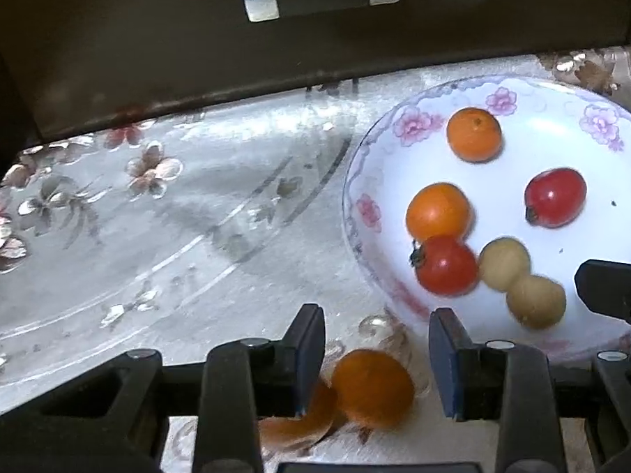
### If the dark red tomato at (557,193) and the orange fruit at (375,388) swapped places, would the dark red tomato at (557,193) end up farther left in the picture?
yes

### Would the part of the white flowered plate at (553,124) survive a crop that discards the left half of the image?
yes

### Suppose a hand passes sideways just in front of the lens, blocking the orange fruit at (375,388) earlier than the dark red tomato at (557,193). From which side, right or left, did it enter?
left

